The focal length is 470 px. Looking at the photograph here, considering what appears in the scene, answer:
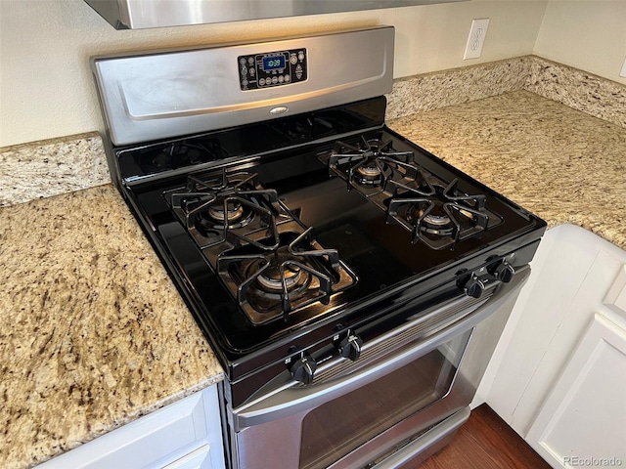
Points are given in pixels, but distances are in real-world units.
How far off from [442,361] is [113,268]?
0.73m

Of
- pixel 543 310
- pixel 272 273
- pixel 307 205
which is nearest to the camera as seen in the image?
pixel 272 273

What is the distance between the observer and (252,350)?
667 mm

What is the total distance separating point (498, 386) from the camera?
1.42 m

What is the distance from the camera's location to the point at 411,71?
1.42 m

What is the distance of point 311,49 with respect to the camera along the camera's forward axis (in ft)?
3.53

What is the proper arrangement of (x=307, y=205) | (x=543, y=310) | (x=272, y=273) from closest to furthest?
(x=272, y=273) < (x=307, y=205) < (x=543, y=310)

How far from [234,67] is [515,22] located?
1050mm

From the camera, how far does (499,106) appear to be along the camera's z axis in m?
1.55

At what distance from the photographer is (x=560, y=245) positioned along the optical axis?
1113 millimetres

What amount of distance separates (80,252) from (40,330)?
19 cm

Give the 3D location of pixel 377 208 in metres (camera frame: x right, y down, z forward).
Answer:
(0.14, -0.05, 1.00)

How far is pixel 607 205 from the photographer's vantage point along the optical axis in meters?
1.07

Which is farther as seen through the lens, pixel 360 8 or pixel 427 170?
pixel 427 170

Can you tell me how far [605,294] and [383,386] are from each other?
1.81ft

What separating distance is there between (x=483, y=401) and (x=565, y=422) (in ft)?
0.87

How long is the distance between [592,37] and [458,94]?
1.46 ft

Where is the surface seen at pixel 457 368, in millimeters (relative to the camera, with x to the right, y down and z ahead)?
(344, 320, 1126)

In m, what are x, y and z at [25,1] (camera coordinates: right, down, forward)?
(-0.51, -0.41, 0.84)

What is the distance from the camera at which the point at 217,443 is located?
0.81 m

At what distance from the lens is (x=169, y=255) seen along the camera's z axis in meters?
0.83

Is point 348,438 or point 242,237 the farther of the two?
point 348,438
